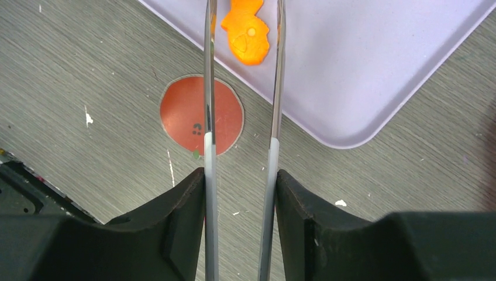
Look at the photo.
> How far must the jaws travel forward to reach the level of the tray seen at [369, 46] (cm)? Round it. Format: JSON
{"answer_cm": 12}
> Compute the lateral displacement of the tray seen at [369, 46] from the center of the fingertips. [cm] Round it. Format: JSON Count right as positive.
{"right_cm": 11}
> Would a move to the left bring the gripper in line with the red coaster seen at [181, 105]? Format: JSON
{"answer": true}
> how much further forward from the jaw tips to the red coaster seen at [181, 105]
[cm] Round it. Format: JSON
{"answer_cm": 11}
